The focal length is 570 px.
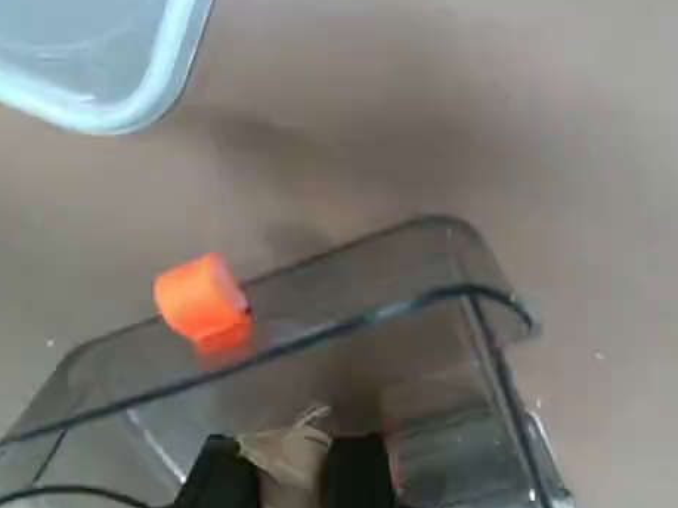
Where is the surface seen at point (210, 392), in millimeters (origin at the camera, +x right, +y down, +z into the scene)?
(-54, 58, 237)

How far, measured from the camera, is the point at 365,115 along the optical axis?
184 mm

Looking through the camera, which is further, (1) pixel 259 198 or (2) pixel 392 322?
(2) pixel 392 322

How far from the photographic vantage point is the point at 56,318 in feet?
0.728

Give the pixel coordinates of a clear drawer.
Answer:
(299, 364)

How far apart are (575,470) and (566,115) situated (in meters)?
0.164

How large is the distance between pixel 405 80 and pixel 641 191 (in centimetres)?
8.9

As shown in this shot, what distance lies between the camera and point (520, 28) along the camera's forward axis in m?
0.172

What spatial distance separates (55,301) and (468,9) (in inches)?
7.06

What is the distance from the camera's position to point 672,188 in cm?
19.3

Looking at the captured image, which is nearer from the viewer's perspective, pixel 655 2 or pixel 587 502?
pixel 655 2

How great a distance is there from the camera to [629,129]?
185 mm

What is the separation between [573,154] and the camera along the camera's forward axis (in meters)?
0.189

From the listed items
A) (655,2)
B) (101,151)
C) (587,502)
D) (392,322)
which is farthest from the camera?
(587,502)

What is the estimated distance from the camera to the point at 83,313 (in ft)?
0.724

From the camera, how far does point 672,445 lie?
24.8 cm

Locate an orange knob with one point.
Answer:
(203,300)

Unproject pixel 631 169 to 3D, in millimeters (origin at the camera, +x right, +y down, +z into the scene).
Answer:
(97, -28, 191)

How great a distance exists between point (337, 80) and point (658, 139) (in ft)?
0.344
